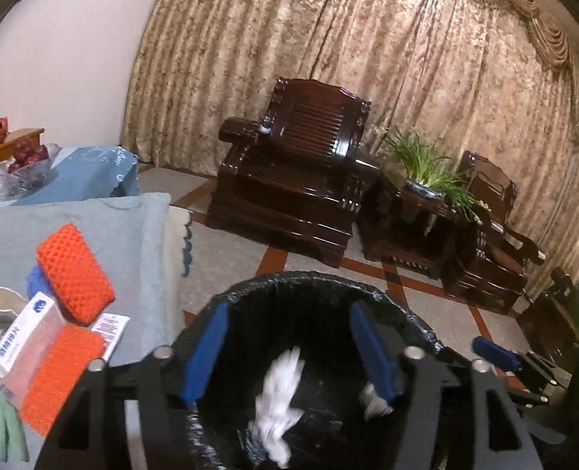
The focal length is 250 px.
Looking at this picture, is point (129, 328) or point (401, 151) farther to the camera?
point (401, 151)

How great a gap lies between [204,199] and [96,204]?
1.33m

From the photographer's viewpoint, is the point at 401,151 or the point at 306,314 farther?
the point at 401,151

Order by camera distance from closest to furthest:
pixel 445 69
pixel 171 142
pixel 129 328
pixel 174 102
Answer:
pixel 129 328
pixel 445 69
pixel 174 102
pixel 171 142

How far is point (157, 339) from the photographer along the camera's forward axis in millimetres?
207

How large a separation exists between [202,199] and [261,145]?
56.3 cm

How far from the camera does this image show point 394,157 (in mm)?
1670

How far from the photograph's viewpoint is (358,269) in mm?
1381

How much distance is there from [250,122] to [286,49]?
0.93 m

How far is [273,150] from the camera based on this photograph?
5.501ft

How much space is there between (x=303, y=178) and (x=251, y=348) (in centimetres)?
123.7

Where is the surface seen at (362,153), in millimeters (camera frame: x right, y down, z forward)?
(371, -421, 1173)

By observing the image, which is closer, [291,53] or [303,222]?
[303,222]

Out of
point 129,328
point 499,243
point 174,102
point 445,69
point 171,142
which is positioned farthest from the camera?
point 171,142

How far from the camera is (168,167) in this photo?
2089mm

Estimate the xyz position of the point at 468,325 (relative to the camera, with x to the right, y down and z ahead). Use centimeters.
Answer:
(112.5, 54.8, 115.1)

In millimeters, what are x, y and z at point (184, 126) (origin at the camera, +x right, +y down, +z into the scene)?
(-938, -992, 1915)

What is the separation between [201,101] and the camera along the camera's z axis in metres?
1.81

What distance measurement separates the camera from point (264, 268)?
3.892 ft

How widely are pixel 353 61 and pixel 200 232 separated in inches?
65.80

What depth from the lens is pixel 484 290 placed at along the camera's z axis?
49.79 inches

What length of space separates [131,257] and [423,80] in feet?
6.95

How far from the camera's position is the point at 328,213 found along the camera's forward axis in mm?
1239
